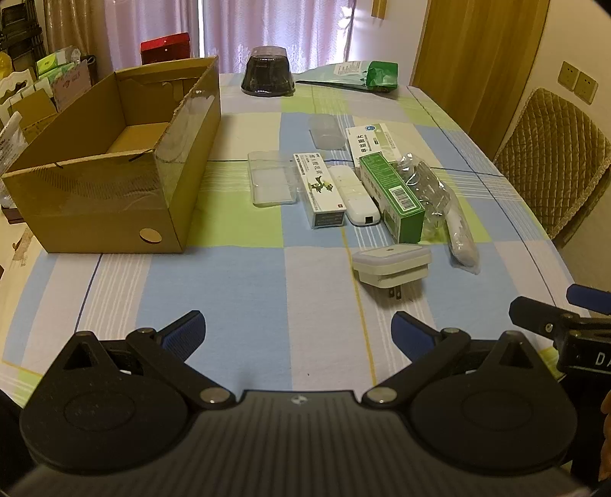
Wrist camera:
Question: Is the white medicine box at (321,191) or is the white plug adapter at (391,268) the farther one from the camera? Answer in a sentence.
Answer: Between the white medicine box at (321,191) and the white plug adapter at (391,268), the more distant from the lens is the white medicine box.

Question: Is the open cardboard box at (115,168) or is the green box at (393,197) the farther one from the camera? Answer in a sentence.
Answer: Between the open cardboard box at (115,168) and the green box at (393,197), the more distant from the lens is the green box.

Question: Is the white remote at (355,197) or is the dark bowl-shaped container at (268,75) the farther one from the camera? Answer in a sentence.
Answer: Between the white remote at (355,197) and the dark bowl-shaped container at (268,75), the more distant from the lens is the dark bowl-shaped container.

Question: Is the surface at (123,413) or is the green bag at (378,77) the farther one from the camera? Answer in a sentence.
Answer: Between the surface at (123,413) and the green bag at (378,77), the more distant from the lens is the green bag at (378,77).

